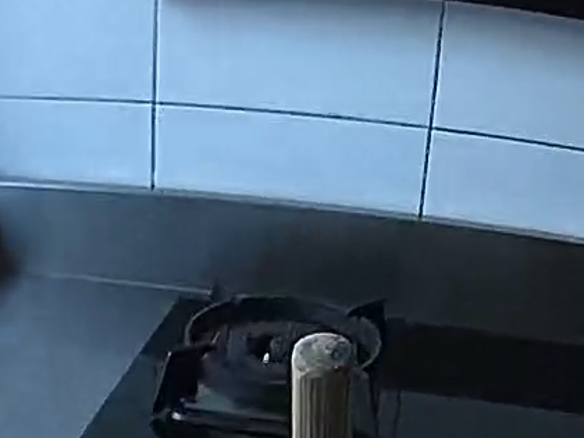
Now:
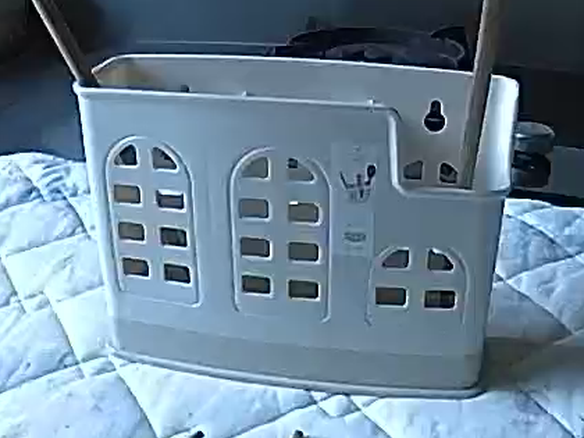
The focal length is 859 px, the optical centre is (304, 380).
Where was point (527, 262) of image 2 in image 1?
out of view
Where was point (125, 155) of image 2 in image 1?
out of view
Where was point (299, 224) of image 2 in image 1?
out of view
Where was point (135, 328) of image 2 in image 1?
out of view
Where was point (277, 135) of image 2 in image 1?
out of view
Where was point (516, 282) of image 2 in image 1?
out of view
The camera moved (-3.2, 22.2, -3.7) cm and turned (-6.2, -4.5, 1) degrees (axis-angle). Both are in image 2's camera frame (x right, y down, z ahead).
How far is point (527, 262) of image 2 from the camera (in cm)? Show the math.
Match in image 1: out of view, so can't triangulate
Depth ≈ 52.3 cm
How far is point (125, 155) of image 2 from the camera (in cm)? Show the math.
Match in image 1: out of view, so can't triangulate
Depth ≈ 37.2 cm
